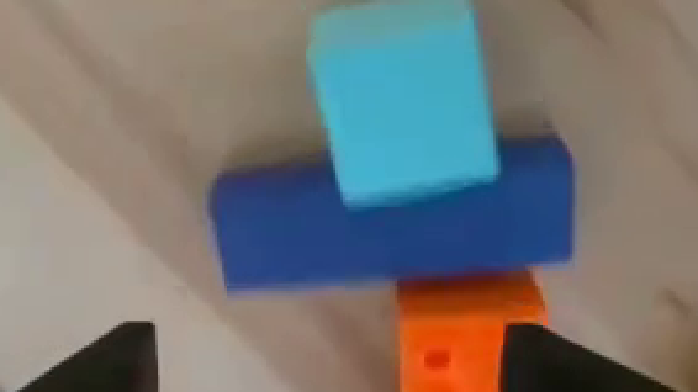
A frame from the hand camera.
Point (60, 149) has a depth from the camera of 17 centimetres.
